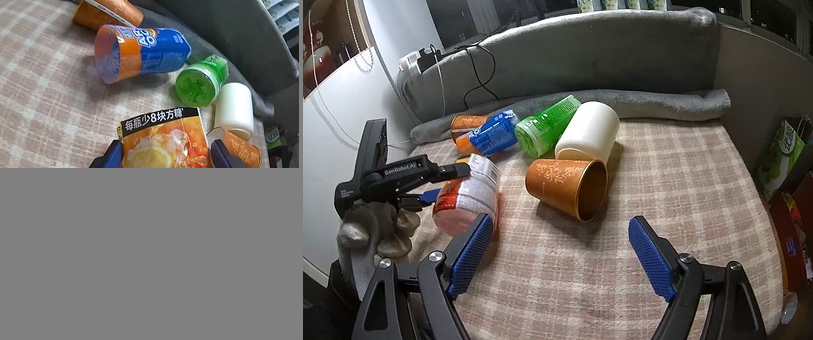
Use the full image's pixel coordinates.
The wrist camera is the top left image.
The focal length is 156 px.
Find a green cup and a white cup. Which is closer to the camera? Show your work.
Green cup: pixel (198, 82), depth: about 21.3 cm
White cup: pixel (233, 108), depth: about 23.7 cm
Depths: 21.3 < 23.7
Answer: green cup
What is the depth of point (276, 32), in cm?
26.3
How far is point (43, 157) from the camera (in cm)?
9.9
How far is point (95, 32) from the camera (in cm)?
19.3
